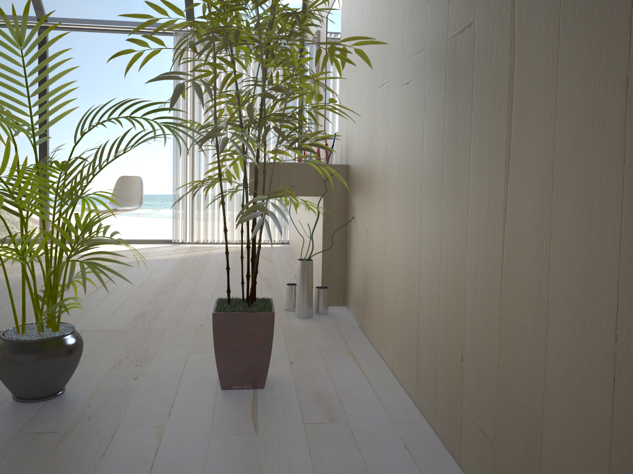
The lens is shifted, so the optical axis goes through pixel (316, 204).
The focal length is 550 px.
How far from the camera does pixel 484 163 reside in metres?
1.24

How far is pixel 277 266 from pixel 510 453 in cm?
319

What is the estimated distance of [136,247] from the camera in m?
5.11

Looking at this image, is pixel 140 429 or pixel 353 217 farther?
pixel 353 217

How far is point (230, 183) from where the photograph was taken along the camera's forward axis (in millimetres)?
2056

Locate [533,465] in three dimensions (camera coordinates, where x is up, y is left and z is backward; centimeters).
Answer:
(-49, -40, -102)

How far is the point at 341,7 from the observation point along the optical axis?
3254 mm

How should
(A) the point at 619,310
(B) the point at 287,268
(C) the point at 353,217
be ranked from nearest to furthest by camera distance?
1. (A) the point at 619,310
2. (C) the point at 353,217
3. (B) the point at 287,268

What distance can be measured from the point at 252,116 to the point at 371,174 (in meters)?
1.04

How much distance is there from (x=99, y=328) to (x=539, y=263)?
2088 mm

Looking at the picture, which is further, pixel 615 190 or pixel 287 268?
pixel 287 268

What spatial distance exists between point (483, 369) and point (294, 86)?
1.13 metres

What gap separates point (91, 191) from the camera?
14.8 metres

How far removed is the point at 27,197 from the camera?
1.63 m

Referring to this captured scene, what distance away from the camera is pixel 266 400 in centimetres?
173

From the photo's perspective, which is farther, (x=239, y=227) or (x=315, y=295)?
(x=239, y=227)

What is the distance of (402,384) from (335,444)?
1.61 feet

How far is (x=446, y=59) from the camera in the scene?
1500mm

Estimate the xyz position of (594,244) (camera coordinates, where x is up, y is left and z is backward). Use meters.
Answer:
(-0.06, -0.43, -0.85)

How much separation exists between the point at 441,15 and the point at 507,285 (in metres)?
0.81

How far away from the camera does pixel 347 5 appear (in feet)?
10.00

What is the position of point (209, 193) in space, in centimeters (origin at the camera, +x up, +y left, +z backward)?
(10, 104, -533)

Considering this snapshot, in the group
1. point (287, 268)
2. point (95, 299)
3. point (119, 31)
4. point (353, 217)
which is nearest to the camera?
point (353, 217)
